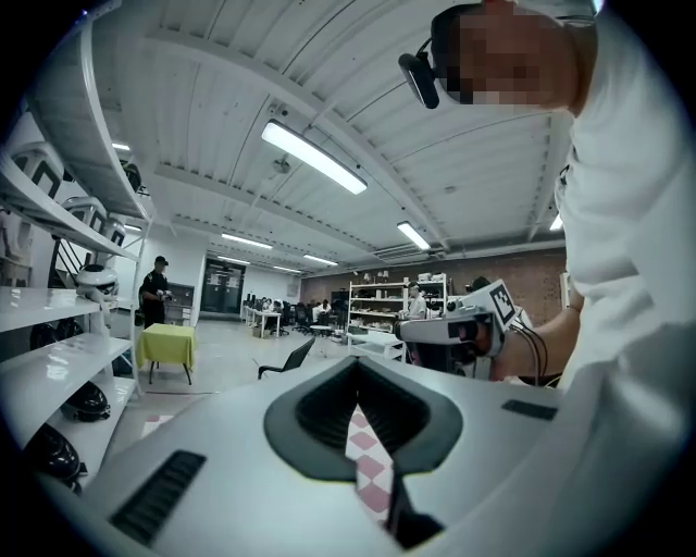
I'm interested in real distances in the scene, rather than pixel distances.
The distance separating pixel (231, 364) and pixel (448, 245) is roughly 5.3 meters.
The segment joining pixel (433, 201) and pixel (213, 173) has a length of 3.4 meters.
The segment joining pixel (394, 159) and pixel (324, 144) has a length of 0.8 meters.
The depth at pixel (213, 173) is 1.8 meters.
